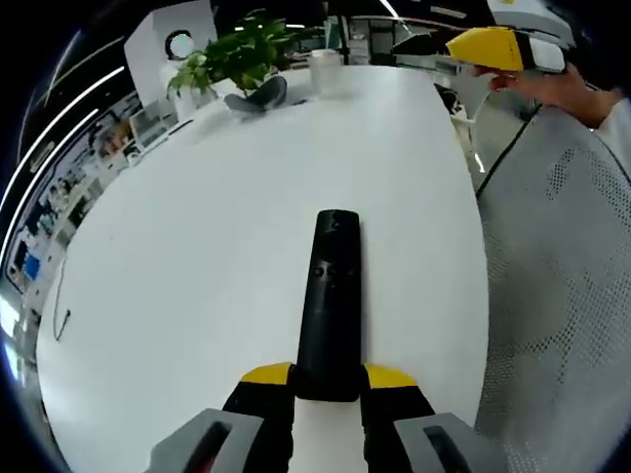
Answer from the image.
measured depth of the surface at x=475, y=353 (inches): 4.2
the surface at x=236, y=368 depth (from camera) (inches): 5.3
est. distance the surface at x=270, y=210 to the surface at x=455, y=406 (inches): 9.7
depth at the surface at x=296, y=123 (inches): 15.4
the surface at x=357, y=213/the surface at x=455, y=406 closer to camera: surface at x=455, y=406
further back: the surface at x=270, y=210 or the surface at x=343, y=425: surface at x=270, y=210
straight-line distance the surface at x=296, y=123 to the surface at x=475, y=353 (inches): 17.5
